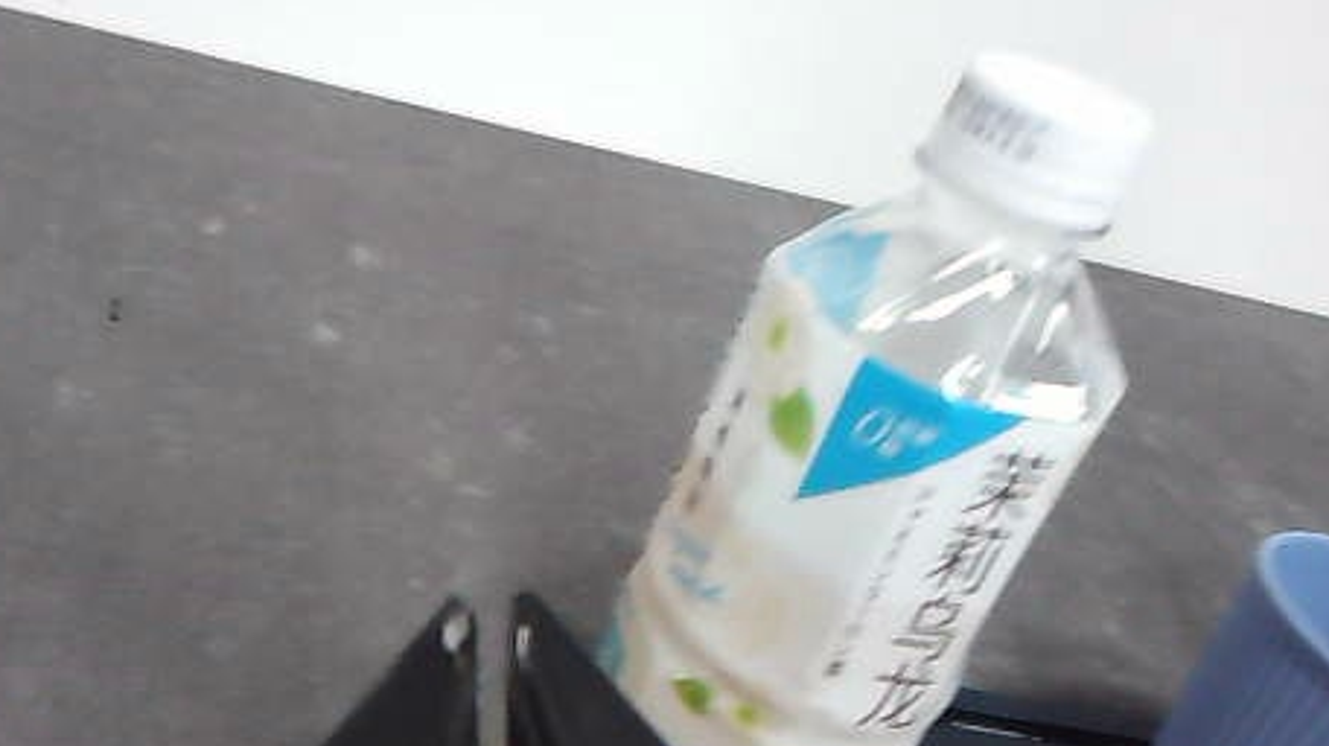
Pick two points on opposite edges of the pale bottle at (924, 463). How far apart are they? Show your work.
Physical size: about 5.9 cm
Endpoints: (726, 351), (1038, 528)
Size in pixels = sqrt((1038 - 726)^2 + (528 - 351)^2) = 359 px
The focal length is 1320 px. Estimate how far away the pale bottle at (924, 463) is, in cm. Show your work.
Distance = focal length * physical size / size in pixels = 1320 * 5.9 / 359 = 21.7 cm
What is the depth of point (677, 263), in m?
0.66
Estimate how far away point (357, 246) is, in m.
0.57
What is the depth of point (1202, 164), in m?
0.82
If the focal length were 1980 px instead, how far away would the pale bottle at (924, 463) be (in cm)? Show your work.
Distance = focal length * physical size / size in pixels = 1980 * 5.9 / 359 = 32.5 cm
